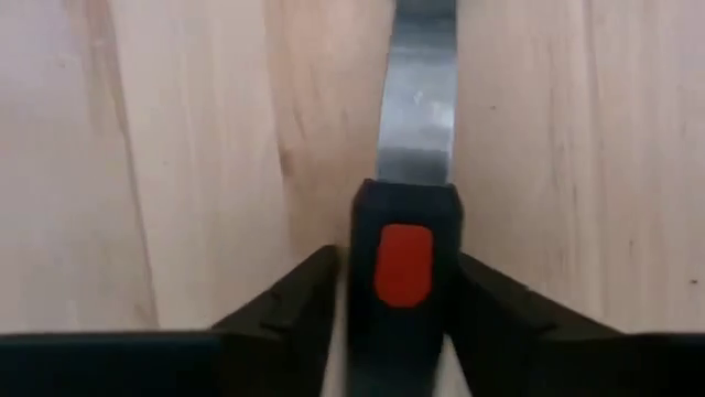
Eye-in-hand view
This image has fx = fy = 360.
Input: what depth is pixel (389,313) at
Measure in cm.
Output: 7.9 centimeters or so.
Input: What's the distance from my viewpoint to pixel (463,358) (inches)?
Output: 3.4 inches from the camera.
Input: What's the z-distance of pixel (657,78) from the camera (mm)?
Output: Its depth is about 100 millimeters.
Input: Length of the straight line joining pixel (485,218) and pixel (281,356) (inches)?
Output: 2.8 inches
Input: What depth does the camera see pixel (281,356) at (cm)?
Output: Somewhere near 5.4 centimeters.
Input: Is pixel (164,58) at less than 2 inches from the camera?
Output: Nope
